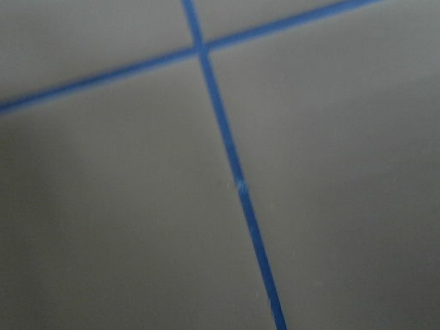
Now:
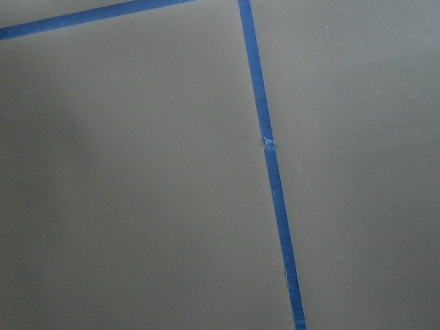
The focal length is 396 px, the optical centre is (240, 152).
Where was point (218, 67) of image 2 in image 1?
[188, 124]
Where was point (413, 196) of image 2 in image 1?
[377, 222]
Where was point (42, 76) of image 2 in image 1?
[32, 146]
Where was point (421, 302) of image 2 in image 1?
[396, 317]
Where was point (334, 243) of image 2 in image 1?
[311, 271]
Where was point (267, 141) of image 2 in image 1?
[240, 183]
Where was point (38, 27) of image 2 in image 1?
[25, 104]
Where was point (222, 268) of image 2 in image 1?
[211, 303]
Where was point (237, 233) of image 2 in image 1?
[221, 270]
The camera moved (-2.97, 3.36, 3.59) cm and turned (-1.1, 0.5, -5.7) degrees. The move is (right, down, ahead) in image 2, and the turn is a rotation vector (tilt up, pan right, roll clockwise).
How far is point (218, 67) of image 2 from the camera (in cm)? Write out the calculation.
In image 1: (188, 124)
Lens distortion: small
With the camera's turn undone = (188, 124) rotated by (1.1, -0.5, 5.7) degrees = (188, 111)
Parallax in y = 111 − 67 = 44 px
Pixels from centre = 111 − 152 = -41 px
Depth = (focal length × move down − pixels from centre × move ahead) / parallax = (396 × 3.36 − (-41) × 3.59) / 44 = (1330.56 − (-147.19)) / 44 = 1477.75 / 44 = 33.6 cm
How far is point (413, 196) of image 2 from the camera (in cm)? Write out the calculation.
In image 1: (377, 222)
Lens distortion: small
With the camera's turn undone = (377, 222) rotated by (1.1, -0.5, 5.7) degrees = (365, 227)
Parallax in x = 365 − 413 = -48 px
Pixels from centre = 365 − 240 = 125 px
Depth = (focal length × move right − pixels from centre × move ahead) / parallax = (396 × (-2.97) − 125 × 3.59) / (-48) = (-1176.12 − 448.75) / (-48) = -1624.87 / (-48) = 33.9 cm
